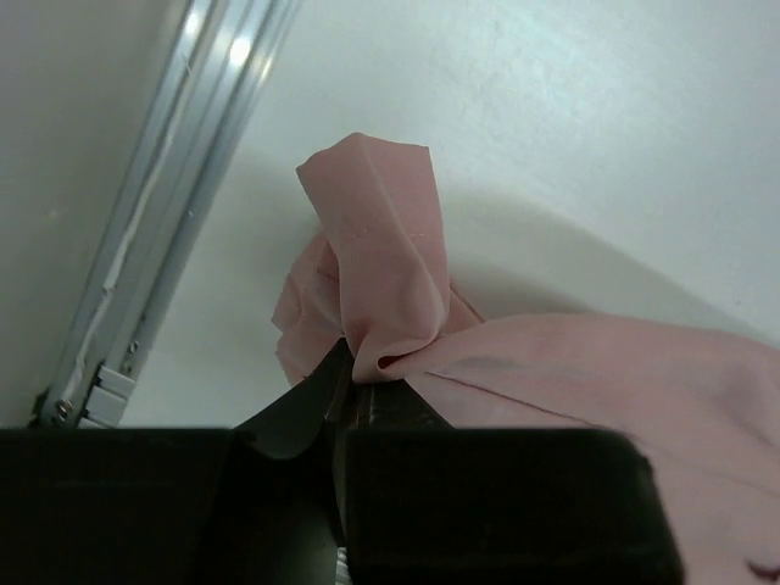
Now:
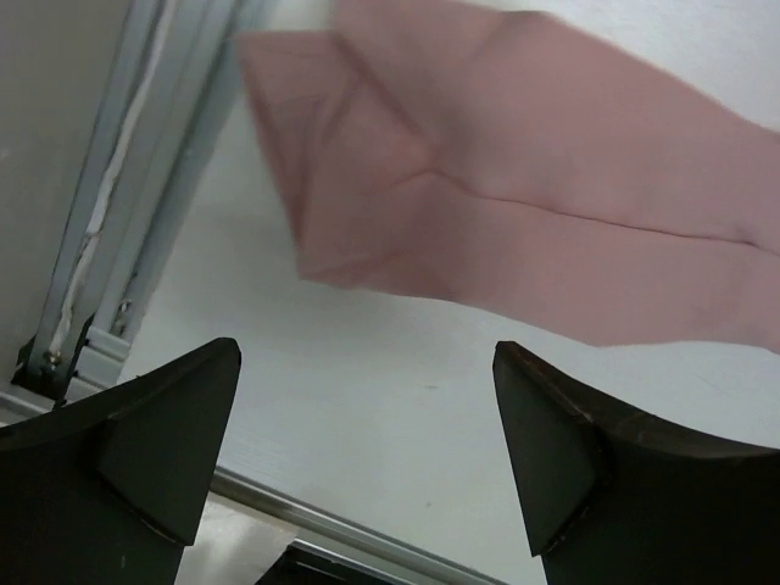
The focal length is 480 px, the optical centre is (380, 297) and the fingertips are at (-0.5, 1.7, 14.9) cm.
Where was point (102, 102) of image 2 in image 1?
[123, 184]
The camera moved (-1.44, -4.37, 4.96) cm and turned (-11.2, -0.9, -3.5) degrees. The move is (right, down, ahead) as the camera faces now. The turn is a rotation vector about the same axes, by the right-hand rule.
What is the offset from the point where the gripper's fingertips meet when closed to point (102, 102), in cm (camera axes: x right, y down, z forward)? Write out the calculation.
Same point in image 1: (123, 184)
Lens distortion: small
Corrected for the turn = (123, 184) rotated by (11.2, 0.9, 3.5) degrees = (125, 63)
Disparity in y = 63 − 102 = -39 px
Pixels from centre = 63 − 297 = -234 px
Depth = (focal length × move down − pixels from centre × move ahead) / disparity = (480 × (-4.37) − (-234) × 4.96) / (-39) = (-2097.6 − (-1160.64)) / (-39) = -936.96 / (-39) = 24.0 cm
Right of the camera ≈ -14.0 cm
Down from the camera ≈ -9.9 cm
From the fingertips = (right, down, depth) − fingertips = (-14.0, -9.9, 24.0) − (-0.5, 1.7, 14.9) = (-13.5, -11.6, 9.1) cm
Would closing now pinch that exact spot? no
